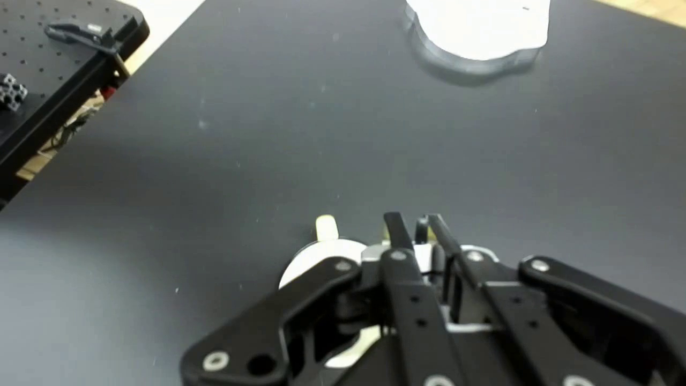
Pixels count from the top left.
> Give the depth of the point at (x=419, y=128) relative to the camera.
456 millimetres
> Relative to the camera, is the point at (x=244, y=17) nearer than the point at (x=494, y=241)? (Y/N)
N
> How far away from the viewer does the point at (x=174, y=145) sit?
439 millimetres
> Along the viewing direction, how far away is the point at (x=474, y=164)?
437 millimetres
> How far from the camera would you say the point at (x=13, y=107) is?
452 millimetres
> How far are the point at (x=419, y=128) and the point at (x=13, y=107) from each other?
467 millimetres
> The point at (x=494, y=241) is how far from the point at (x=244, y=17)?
428 millimetres
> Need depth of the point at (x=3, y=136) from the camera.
437 millimetres
